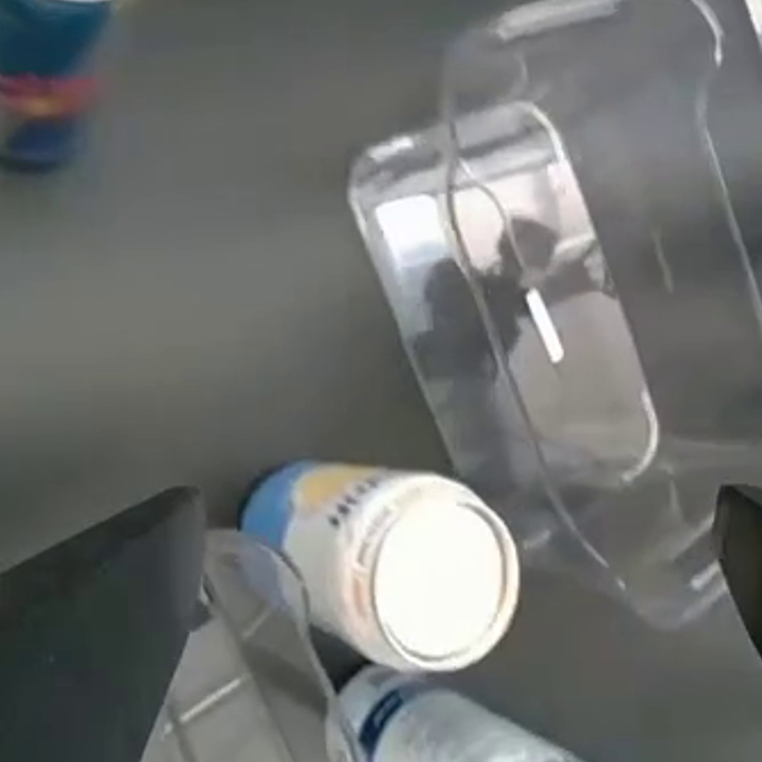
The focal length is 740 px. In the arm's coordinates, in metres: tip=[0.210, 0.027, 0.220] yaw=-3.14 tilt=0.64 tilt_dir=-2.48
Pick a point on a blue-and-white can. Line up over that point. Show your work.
Blue-and-white can: pixel (418, 571)
Going straight down, the gripper lands at: (136, 453)
Gap right in the picture ≈ 0.061 m
Gap up in the picture ≈ -0.033 m
Picture right, in the arm's axes = (cos(yaw), sin(yaw)) = (cos(-3.14), sin(-3.14)) = (-1.000, -0.002)
Picture up, in the arm's axes = (-sin(yaw), cos(yaw)) = (0.002, -1.000)
Move = gap right * picture right + gap up * picture up = 0.061 * (-1.000, -0.002) + (-0.033) * (0.002, -1.000) = (-0.061, 0.033) m
Goal = tip + move = (0.210, 0.027) + (-0.061, 0.033) = (0.149, 0.060) m
Length of the move = sqrt((-0.061)^2 + 0.033^2) = 0.069 m
Already lined up (within 0.02 m)? 0.069 >= 0.02, so no
